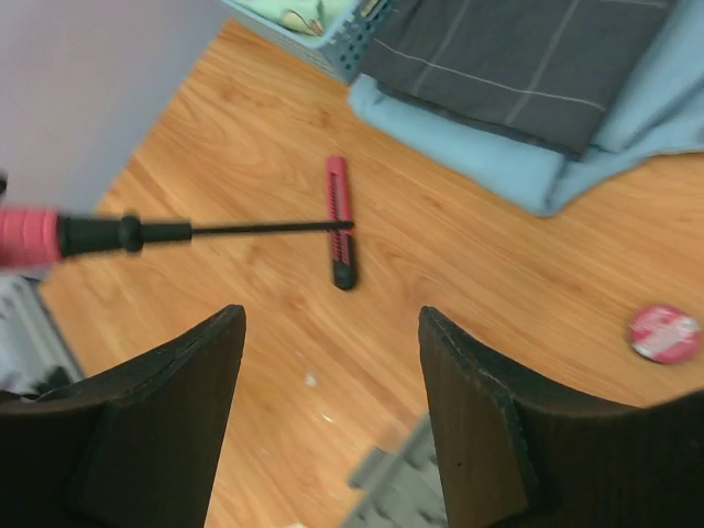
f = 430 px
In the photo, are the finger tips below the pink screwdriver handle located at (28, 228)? yes
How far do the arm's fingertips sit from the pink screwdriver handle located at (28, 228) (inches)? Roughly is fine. about 4 in
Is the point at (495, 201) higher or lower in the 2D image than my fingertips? higher
